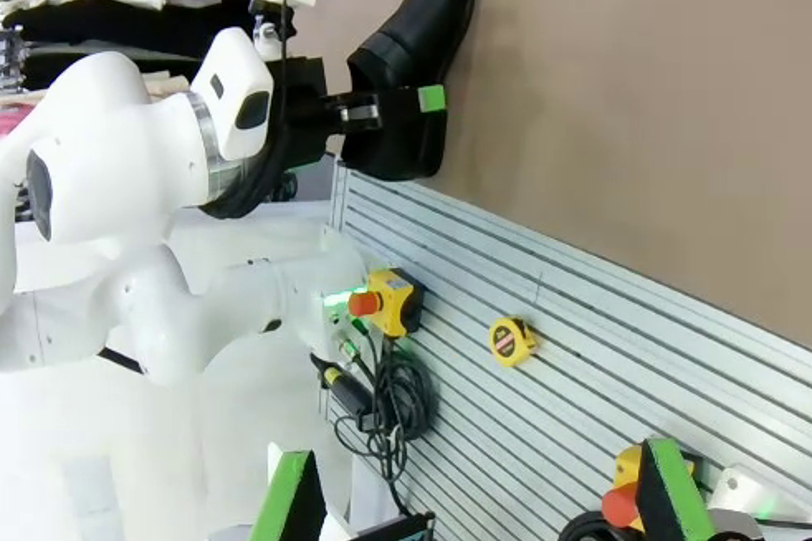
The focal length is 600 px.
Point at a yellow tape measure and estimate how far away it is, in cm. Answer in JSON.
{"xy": [511, 341], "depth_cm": 73.6}
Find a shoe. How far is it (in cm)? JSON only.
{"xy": [412, 50], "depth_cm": 52.2}
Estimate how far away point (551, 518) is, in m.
0.75
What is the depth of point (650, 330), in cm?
60.0
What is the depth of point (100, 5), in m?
1.35
